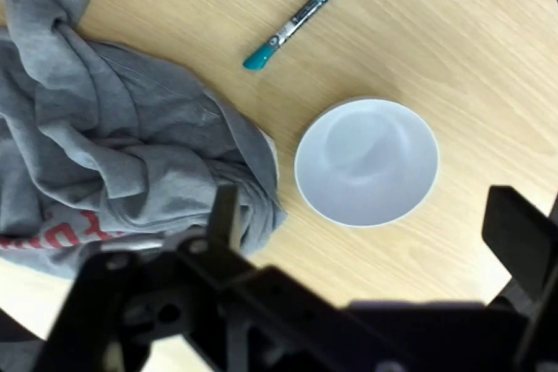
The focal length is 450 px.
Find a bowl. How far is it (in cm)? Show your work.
Position in the image: (367, 161)
Opposite edges: (294, 162), (438, 162)
Span in the image = 438 − 294 = 144 px
Actual span ≈ 17.5 cm
Depth = focal length × actual span / span in the image = 450 × 17.5 / 144 = 54.7 cm
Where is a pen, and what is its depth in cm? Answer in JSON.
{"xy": [289, 26], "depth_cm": 51.9}
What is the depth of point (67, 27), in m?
0.502
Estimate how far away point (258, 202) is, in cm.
56.2
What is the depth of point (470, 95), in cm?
56.9
